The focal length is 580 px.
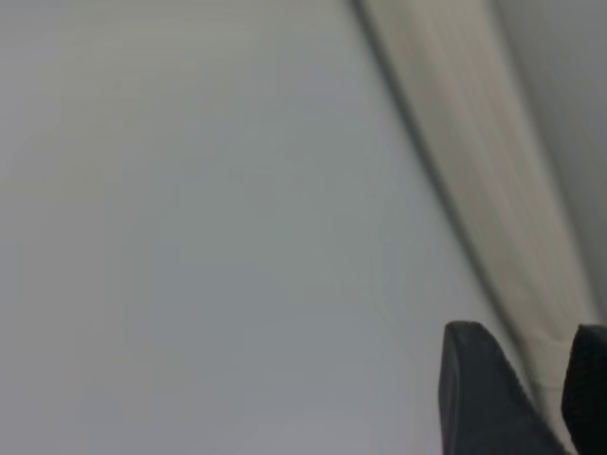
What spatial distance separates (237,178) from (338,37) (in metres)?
0.278

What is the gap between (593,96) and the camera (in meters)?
0.775

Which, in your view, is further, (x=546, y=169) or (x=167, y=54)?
(x=546, y=169)

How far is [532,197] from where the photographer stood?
0.813 metres

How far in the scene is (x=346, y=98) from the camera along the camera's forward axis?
0.716 metres

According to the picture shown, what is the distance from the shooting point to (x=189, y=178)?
51.1 cm

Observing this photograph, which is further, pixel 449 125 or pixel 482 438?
pixel 449 125

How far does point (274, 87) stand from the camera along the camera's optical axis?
620 millimetres

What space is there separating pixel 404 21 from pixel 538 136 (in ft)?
0.810

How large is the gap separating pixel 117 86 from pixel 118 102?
0.047 ft

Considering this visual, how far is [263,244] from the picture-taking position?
0.561 meters

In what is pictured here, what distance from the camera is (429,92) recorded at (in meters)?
0.794

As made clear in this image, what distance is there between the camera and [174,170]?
50.1 centimetres

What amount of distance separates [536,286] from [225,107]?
22.57 inches

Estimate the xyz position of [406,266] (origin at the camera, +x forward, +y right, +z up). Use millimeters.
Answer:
(741, 123, -41)

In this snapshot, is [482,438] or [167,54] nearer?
[482,438]

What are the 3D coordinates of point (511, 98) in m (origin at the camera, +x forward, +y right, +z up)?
(0.750, 0.258, 0.176)
